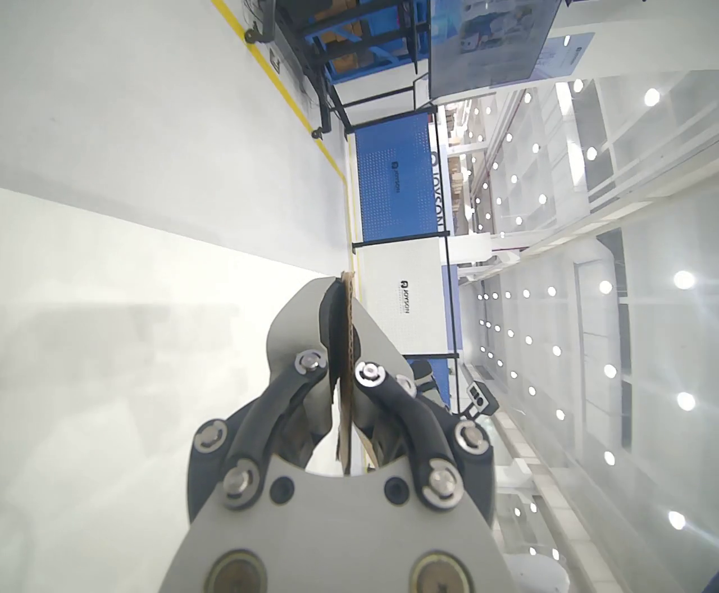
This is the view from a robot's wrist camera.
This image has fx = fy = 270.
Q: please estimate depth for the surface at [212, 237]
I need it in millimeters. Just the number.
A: 1162
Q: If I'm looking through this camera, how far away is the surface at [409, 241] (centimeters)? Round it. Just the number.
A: 324
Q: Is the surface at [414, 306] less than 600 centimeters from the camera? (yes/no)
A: yes
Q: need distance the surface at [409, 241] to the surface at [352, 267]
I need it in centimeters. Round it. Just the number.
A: 76
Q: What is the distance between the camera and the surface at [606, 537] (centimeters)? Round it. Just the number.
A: 341
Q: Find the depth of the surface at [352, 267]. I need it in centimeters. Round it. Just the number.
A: 335
